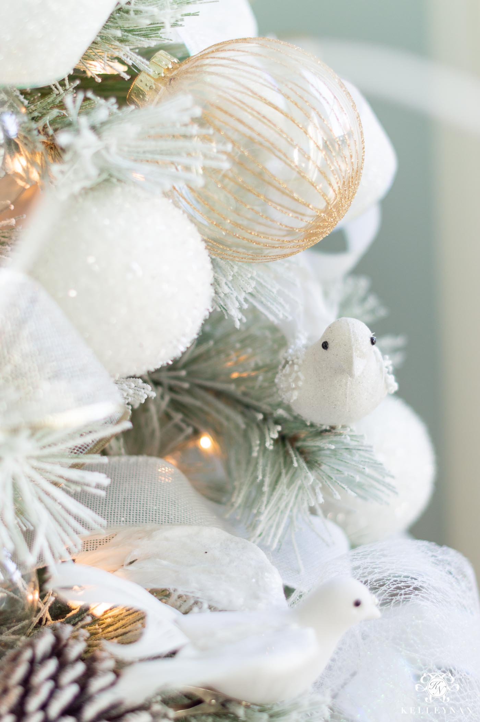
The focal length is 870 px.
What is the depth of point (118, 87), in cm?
46.3
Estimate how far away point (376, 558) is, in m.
0.447
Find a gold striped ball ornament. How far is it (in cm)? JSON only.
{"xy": [265, 146], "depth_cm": 38.4}
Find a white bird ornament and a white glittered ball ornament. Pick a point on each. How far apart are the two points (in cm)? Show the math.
White bird ornament: at (224, 637), depth ≈ 35.0 cm
White glittered ball ornament: at (122, 273), depth ≈ 33.6 cm
Gap across the image ≈ 15.1 cm
Depth gap = 35.0 - 33.6 = 1.4 cm
Straight-line distance = √(gap across the image² + depth gap²) = √(15.1² + 1.4²) = 15.2 cm
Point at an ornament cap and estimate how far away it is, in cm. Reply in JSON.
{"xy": [151, 79], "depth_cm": 39.6}
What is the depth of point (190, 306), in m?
0.352
